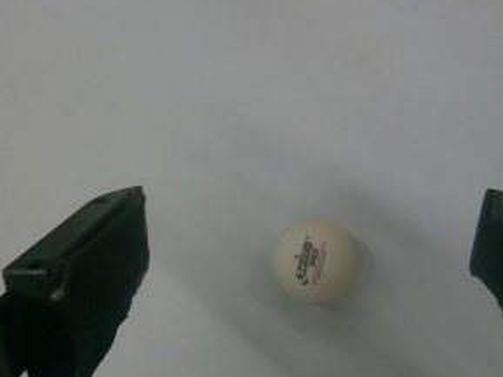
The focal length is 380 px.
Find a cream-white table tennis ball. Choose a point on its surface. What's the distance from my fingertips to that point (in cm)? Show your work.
Where the fingertips would meet: pixel (300, 207), depth ≈ 11.2 cm
Cream-white table tennis ball: pixel (315, 259), depth ≈ 16.4 cm
Forward = object depth - fingertip depth = 16.4 - 11.2 = 5.2 cm
Right of the fingertips ≈ 1.1 cm
Down from the fingertips ≈ 2.6 cm
Total distance = √(forward² + right² + down²) = √(5.2² + 1.1² + 2.6²) = 5.9 cm
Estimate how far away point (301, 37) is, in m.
0.28
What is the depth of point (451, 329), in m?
0.19
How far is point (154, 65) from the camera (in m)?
0.27
